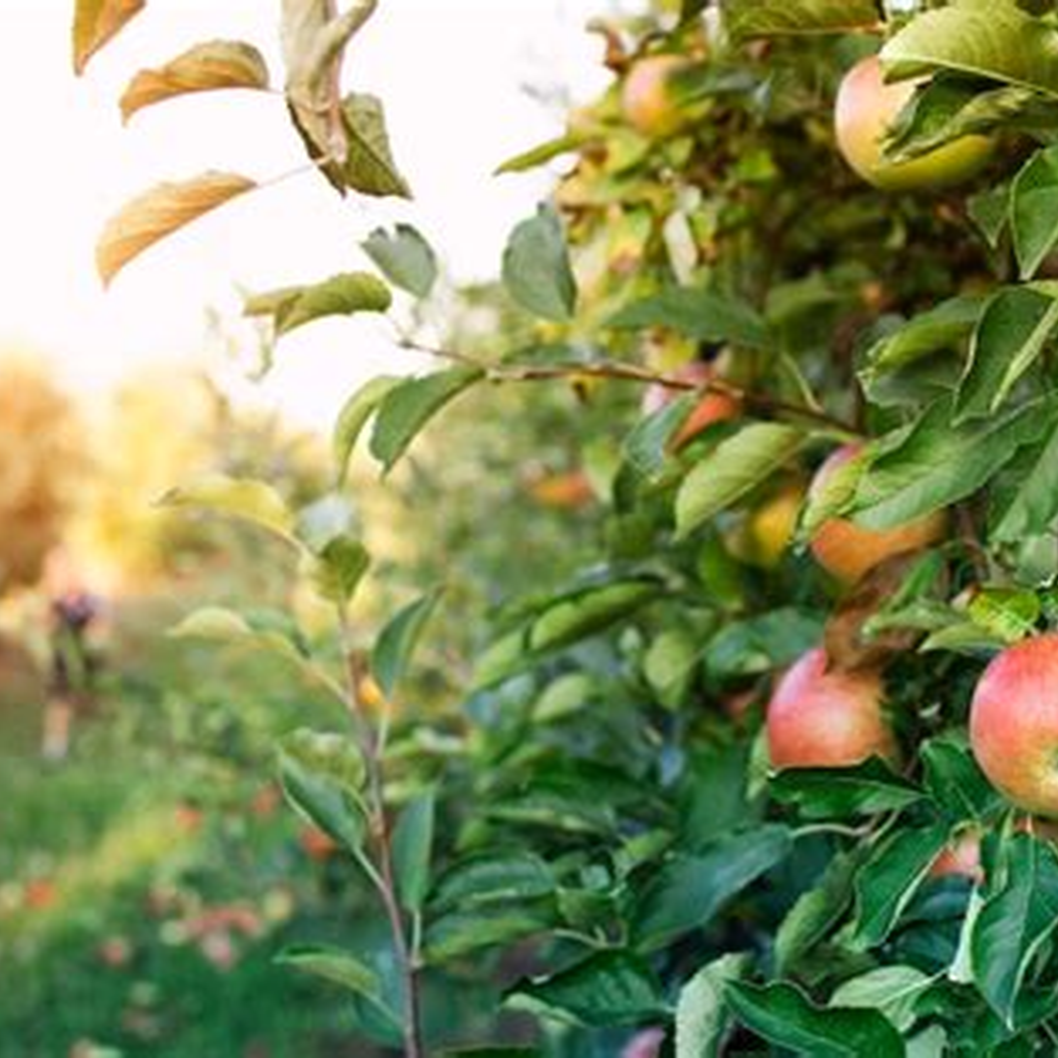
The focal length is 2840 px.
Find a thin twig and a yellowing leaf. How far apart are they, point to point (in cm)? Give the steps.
Thin twig: at (633, 376), depth ~ 118.7 cm
Yellowing leaf: at (163, 218), depth ~ 110.4 cm
Offset across the image ~ 19.3 cm
Depth offset = 118.7 - 110.4 = 8.3 cm
Total distance = sqrt(offset across the image**2 + depth offset**2) = sqrt(19.3**2 + 8.3**2) = 21.0 cm
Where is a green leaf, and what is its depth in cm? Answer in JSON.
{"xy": [944, 461], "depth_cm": 99.4}
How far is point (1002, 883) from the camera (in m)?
0.963
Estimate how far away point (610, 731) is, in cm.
151.6
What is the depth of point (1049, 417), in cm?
98.0
